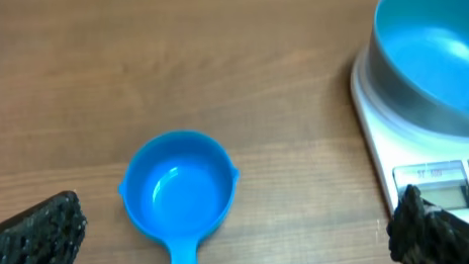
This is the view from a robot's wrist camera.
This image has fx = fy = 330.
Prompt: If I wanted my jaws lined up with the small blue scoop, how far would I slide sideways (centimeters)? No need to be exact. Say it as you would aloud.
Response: Left six centimetres.

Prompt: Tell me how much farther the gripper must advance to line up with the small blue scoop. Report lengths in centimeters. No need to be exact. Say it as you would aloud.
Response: Sixteen centimetres.

